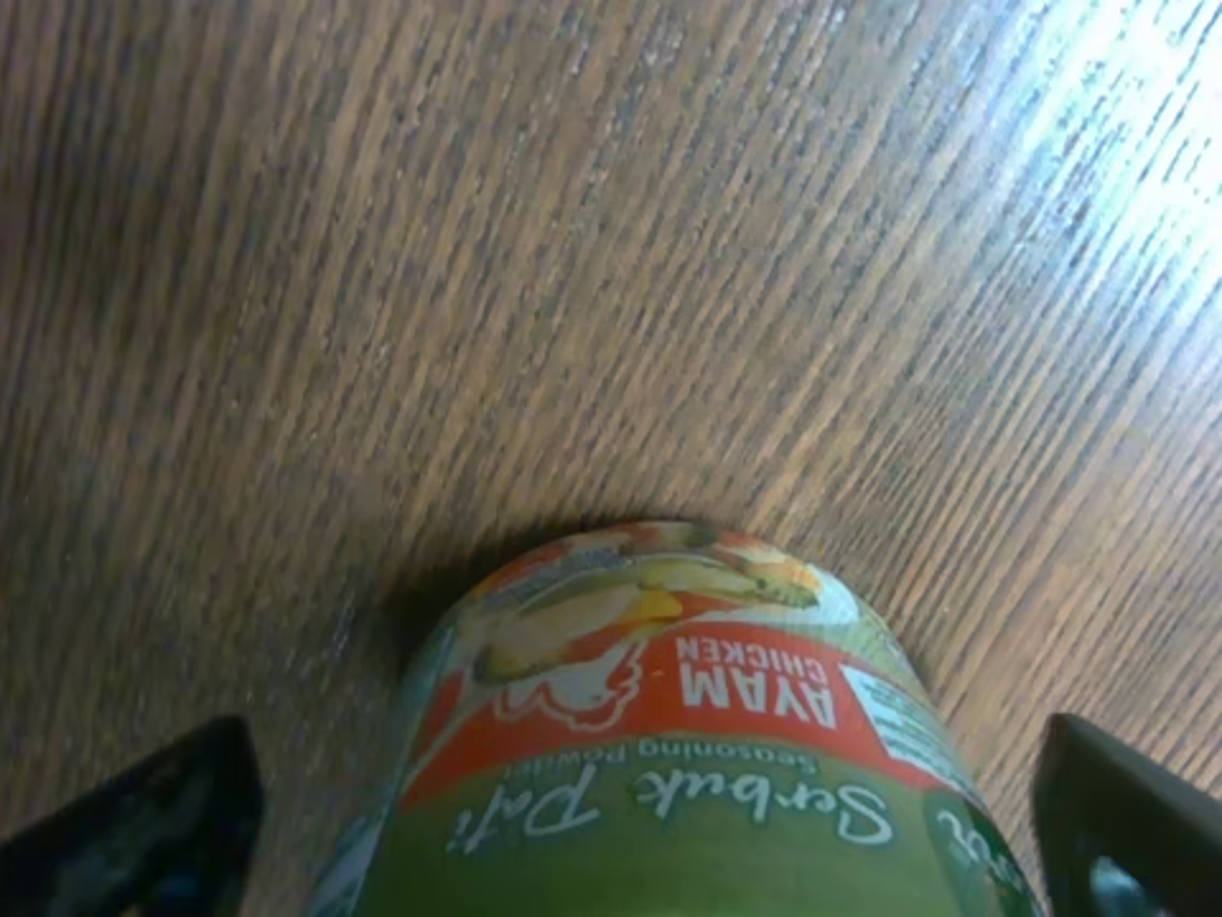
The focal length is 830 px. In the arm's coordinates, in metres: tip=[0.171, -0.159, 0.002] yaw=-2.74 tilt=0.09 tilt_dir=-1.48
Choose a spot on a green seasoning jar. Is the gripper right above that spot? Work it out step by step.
Green seasoning jar: at (688, 739)
Spot straight below the gripper: (651, 683)
Gap right in the picture ≈ 0.002 m
Gap up in the picture ≈ 0.026 m, ignoring height (the point only appears below the landing spot because of the viewpoint)
Picture right, in the arm's axes = (cos(yaw), sin(yaw)) = (cos(-2.74), sin(-2.74)) = (-0.920, -0.391)
Picture up, in the arm's axes = (-sin(yaw), cos(yaw)) = (0.391, -0.920)
Move = gap right · picture right + gap up · picture up = 0.002 · (-0.920, -0.391) + 0.026 · (0.391, -0.920) = (0.008, -0.025) m
Goal = tip + move = (0.171, -0.159) + (0.008, -0.025) = (0.179, -0.184) m
Distance to move = √(0.008² + (-0.025)²) = 0.026 m
Lined up (within 0.02 m)? 0.026 ≥ 0.02, so no
